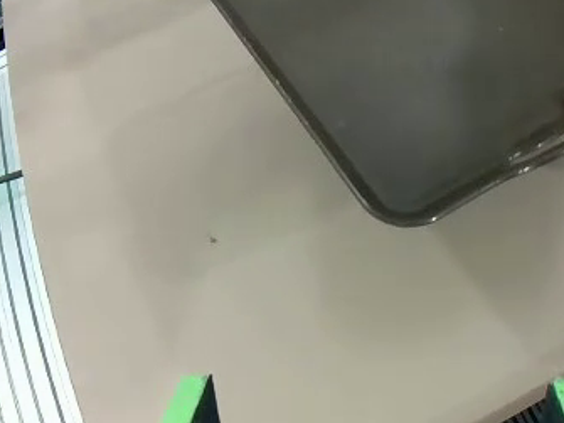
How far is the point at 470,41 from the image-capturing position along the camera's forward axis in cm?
47.0

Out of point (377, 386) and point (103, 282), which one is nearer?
point (377, 386)

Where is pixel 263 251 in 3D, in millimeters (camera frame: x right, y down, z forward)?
(-19, 39, 594)

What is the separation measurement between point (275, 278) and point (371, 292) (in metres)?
0.09

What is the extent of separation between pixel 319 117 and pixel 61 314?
1.134ft

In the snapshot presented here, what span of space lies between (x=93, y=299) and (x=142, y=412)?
0.13 metres

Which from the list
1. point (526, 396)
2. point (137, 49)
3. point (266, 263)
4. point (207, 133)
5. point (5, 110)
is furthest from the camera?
point (5, 110)

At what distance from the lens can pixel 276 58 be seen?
0.48 meters

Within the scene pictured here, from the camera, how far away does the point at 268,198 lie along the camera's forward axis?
0.62m

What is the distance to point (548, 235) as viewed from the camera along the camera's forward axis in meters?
0.55

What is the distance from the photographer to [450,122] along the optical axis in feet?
1.43

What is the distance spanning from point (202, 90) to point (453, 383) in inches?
16.60

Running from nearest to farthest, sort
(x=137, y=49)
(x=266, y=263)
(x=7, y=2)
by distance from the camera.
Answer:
1. (x=266, y=263)
2. (x=137, y=49)
3. (x=7, y=2)

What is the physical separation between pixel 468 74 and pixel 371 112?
86 mm

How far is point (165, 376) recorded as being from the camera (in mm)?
555

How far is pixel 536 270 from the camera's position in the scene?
21.30 inches

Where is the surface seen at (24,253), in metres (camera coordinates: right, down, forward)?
(-0.361, 0.057, 0.798)

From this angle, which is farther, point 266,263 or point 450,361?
point 266,263

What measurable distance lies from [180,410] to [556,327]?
18.68 inches

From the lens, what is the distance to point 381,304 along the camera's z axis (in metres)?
0.55

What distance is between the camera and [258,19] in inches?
19.90

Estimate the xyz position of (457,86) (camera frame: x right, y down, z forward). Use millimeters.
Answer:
(134, -97, 450)

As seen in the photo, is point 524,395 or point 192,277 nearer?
point 524,395
